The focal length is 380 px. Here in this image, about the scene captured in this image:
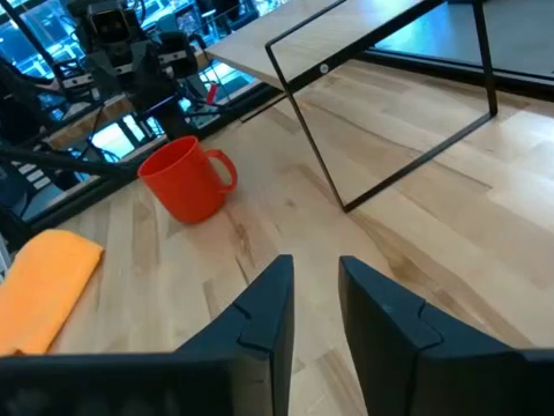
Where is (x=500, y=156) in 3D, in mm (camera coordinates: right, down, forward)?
(213, -49, 348)

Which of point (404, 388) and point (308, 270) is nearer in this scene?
point (404, 388)

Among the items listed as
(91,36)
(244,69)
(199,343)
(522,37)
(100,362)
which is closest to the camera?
(100,362)

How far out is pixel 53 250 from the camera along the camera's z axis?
0.542 meters

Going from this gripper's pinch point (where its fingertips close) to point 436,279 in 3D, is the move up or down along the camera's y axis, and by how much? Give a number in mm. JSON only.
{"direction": "down", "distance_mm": 36}

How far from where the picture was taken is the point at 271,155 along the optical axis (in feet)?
1.859

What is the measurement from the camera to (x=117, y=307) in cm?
43.9

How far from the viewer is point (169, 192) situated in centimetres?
47.3

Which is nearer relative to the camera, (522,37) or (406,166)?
(406,166)

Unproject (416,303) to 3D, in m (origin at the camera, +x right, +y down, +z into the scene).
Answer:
(0.028, 0.019, 0.075)

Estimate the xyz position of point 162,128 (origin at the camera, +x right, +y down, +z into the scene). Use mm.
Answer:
(-223, -154, 738)

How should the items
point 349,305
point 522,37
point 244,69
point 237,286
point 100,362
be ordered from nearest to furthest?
point 100,362
point 349,305
point 237,286
point 244,69
point 522,37

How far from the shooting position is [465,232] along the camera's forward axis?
0.985 ft

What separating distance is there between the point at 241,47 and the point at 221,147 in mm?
211

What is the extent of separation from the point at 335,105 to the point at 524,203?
1.188 ft

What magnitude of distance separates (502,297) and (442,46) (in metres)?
0.442

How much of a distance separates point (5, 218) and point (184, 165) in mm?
473

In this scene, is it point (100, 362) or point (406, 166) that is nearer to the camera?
point (100, 362)

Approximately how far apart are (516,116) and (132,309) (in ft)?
1.529

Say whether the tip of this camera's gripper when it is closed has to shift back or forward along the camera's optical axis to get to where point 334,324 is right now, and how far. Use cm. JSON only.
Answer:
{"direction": "forward", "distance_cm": 18.3}

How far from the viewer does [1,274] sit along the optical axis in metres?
0.634

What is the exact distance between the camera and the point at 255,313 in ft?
0.228

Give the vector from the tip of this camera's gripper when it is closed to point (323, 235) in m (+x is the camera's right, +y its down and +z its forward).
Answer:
(0.033, 0.009, 0.268)

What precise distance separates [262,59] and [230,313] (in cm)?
38.4

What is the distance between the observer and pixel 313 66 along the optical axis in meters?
0.312

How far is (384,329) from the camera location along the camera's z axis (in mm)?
73

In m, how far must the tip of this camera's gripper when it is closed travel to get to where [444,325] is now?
0.045
